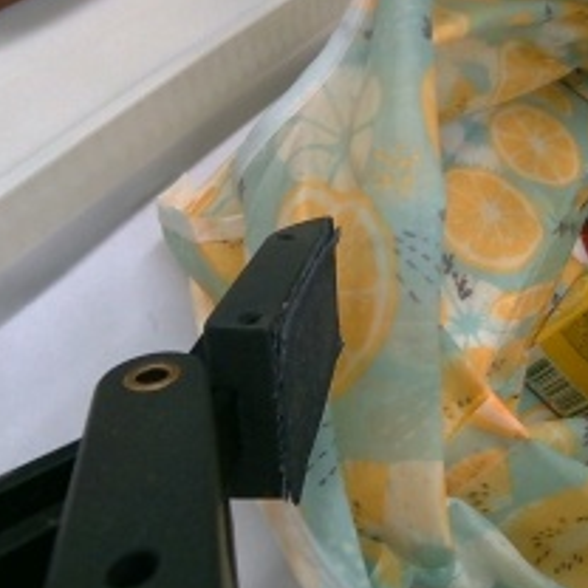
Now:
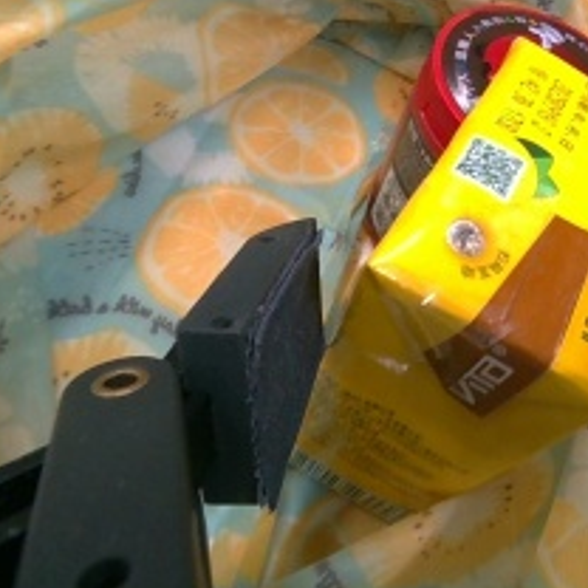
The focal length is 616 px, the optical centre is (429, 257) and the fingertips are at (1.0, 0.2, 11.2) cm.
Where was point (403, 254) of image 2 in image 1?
out of view
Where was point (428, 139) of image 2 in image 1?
out of view
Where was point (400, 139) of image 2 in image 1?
out of view
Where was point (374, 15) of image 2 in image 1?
out of view
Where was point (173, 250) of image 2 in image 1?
[451, 205]
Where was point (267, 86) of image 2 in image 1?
[515, 105]
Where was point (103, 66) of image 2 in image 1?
[443, 64]
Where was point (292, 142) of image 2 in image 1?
[530, 150]
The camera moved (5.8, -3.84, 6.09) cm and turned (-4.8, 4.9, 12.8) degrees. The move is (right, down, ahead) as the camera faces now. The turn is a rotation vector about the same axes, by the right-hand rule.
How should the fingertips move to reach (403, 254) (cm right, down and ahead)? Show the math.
Match in image 1: out of view, so can't triangulate
Depth: about 8.5 cm
Right of the camera = (x - centre x) * depth / focal length = (403 - 429) * 8.5 / 616 = -0.4 cm
Down from the camera = (y - centre y) * depth / focal length = (254 - 257) * 8.5 / 616 = 0.0 cm
From the fingertips = (right, down, depth) - fingertips = (-0.4, 0.0, 8.5) - (1.0, 0.2, 11.2) = (-1.4, -0.2, -2.7) cm
Between the fingers? maybe
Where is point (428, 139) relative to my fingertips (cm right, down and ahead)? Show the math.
Match in image 1: out of view, so can't triangulate
Depth: about 16.4 cm
Right of the camera = (x - centre x) * depth / focal length = (428 - 429) * 16.4 / 616 = 0.0 cm
Down from the camera = (y - centre y) * depth / focal length = (139 - 257) * 16.4 / 616 = -3.1 cm
From the fingertips = (right, down, depth) - fingertips = (0.0, -3.1, 16.4) - (1.0, 0.2, 11.2) = (-1.0, -3.3, 5.2) cm
Between the fingers? no
